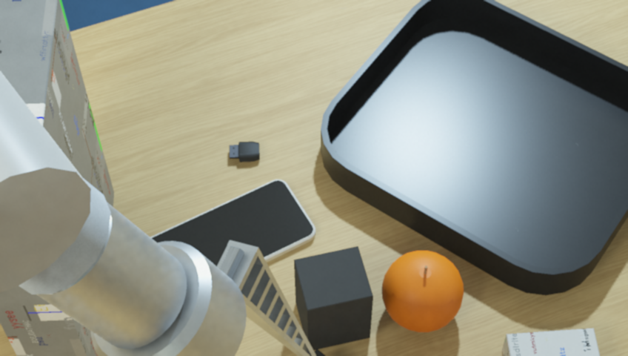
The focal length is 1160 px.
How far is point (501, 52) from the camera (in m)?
1.156
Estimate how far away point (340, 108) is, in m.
1.094
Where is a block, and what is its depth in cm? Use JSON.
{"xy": [333, 297], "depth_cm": 92.3}
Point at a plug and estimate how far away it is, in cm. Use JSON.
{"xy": [245, 151], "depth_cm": 108.2}
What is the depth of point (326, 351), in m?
0.981
